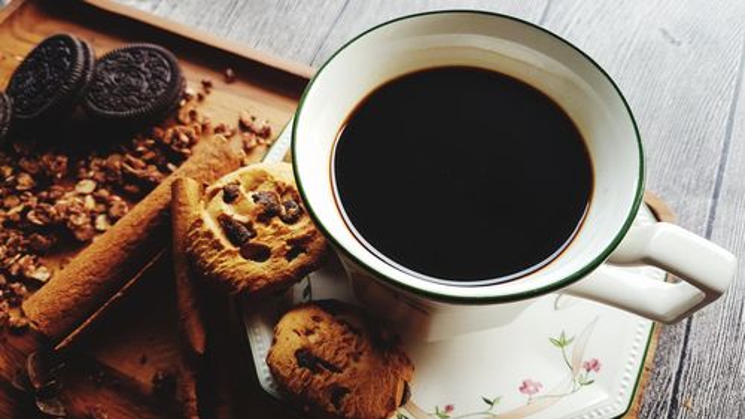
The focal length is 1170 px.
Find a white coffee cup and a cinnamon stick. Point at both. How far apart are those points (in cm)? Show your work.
White coffee cup: pixel (605, 205), depth ≈ 30.0 cm
Cinnamon stick: pixel (122, 246), depth ≈ 36.3 cm
Gap in the image plane ≈ 13.8 cm
Depth gap = 36.3 − 30.0 = 6.3 cm
Straight-line distance = √(gap in the image plane² + depth gap²) = √(13.8² + 6.3²) = 15.2 cm
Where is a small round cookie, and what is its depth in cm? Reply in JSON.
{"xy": [255, 231], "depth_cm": 33.3}
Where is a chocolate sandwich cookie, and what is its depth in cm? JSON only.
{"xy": [134, 85], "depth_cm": 40.4}
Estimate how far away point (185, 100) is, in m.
0.410
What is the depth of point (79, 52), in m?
0.405
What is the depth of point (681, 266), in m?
0.287
